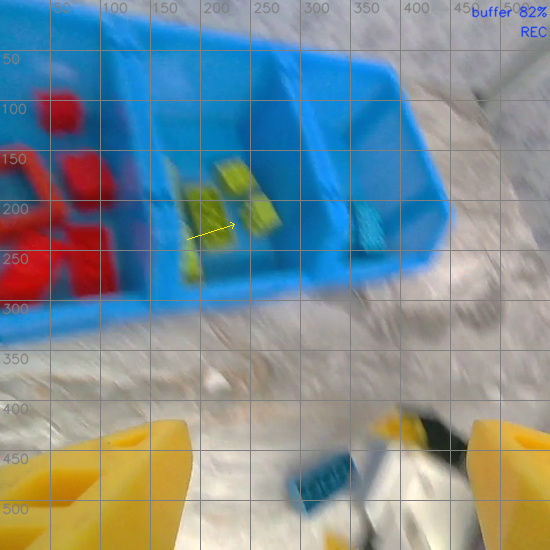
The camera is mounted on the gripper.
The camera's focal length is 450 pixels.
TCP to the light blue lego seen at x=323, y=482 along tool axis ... 21 centimetres
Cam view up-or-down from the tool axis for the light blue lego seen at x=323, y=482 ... down
